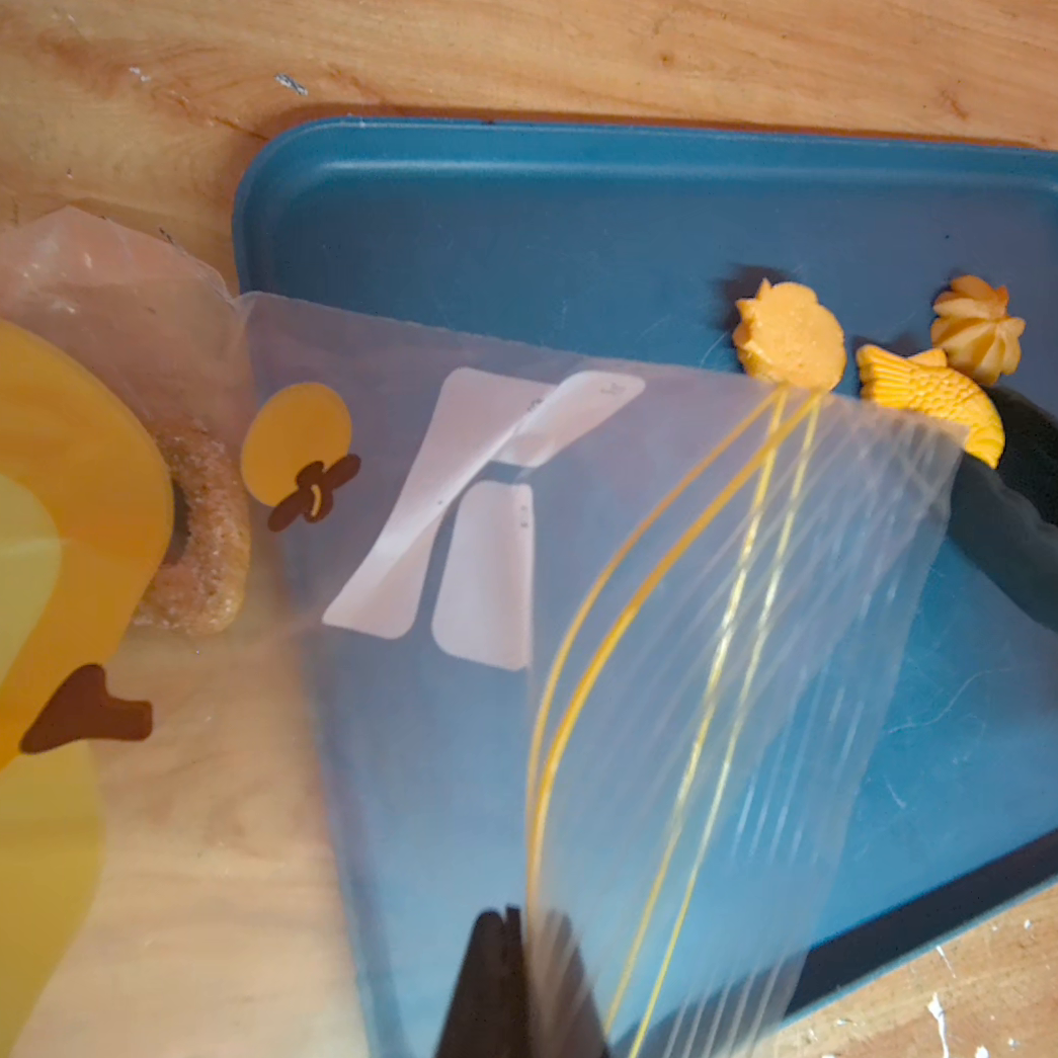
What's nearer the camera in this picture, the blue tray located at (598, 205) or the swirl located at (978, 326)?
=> Closer: the blue tray
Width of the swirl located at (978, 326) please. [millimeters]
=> Probably around 35 mm.
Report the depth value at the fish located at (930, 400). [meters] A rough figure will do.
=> Its depth is about 0.25 m.
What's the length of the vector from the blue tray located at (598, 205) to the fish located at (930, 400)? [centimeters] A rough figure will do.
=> That's roughly 14 cm.
